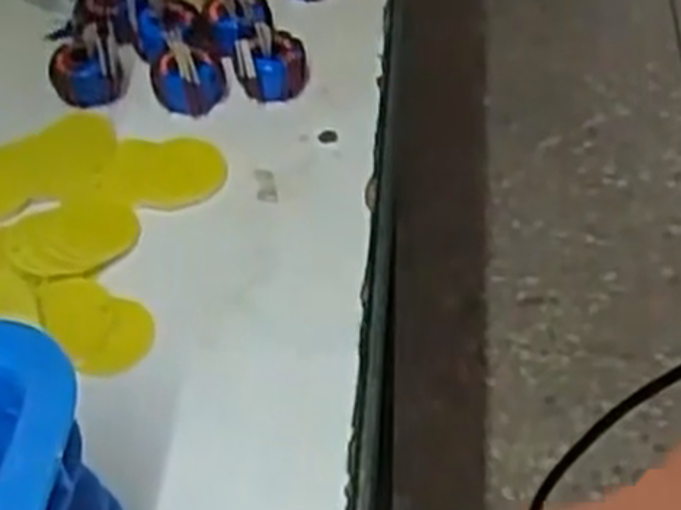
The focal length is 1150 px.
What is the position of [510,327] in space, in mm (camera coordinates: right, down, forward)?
(200, 86, 1377)

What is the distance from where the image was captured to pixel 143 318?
44.2 cm

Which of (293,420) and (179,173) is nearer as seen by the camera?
(293,420)

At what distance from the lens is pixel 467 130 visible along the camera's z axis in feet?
5.253

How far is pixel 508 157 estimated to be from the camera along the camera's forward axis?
1545 mm

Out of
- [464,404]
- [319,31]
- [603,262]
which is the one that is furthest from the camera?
[603,262]

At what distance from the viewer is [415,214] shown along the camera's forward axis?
54.66 inches

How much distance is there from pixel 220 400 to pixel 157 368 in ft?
0.093

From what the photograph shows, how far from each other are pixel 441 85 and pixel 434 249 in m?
0.334

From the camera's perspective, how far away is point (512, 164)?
5.049 ft

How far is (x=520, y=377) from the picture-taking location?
1.313m

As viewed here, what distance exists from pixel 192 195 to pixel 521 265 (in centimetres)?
100.9

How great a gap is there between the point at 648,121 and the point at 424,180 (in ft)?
1.295

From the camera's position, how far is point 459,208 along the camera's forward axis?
1441 mm

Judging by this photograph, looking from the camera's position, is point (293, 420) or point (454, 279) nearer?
point (293, 420)

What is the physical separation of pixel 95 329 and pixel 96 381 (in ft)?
0.071

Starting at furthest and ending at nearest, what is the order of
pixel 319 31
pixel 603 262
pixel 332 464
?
1. pixel 603 262
2. pixel 319 31
3. pixel 332 464

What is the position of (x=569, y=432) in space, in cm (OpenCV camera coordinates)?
(25.1, 19.4, 128.7)

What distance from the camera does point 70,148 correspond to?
495 millimetres

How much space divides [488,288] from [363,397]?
3.283 ft

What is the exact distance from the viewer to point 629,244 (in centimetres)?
148.2

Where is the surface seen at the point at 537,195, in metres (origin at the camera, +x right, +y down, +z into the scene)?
(0.257, -0.078, 1.511)

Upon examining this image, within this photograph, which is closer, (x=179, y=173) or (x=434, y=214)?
(x=179, y=173)
